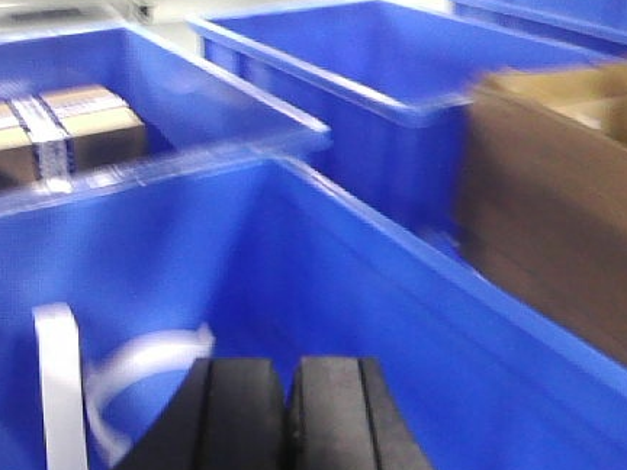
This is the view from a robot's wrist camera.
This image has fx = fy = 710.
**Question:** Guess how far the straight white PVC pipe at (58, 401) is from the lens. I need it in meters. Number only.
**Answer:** 0.43

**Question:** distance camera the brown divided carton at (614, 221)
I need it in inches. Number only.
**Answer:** 22

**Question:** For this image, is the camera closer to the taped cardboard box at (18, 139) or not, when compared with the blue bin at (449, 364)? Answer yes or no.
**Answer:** no

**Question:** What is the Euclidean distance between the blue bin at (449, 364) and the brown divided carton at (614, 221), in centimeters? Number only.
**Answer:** 22

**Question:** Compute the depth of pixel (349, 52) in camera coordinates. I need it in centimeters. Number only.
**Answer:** 113

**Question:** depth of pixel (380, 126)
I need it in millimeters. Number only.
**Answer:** 719

